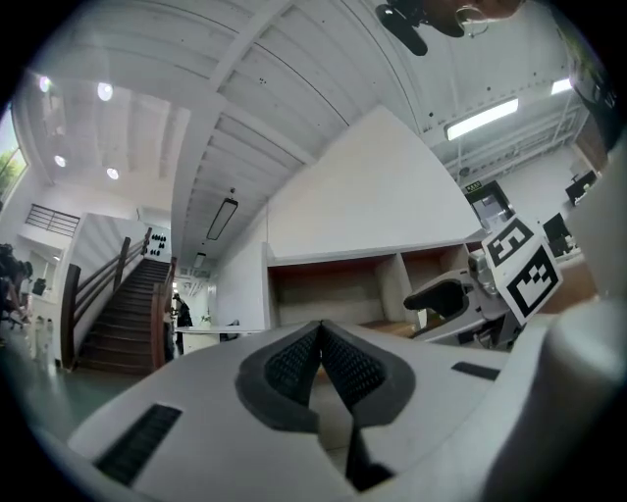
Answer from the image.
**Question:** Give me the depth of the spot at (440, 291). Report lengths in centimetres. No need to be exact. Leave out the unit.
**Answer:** 18

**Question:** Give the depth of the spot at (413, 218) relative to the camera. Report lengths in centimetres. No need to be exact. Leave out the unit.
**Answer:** 77

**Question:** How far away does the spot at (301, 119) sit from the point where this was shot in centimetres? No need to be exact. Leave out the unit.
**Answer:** 119

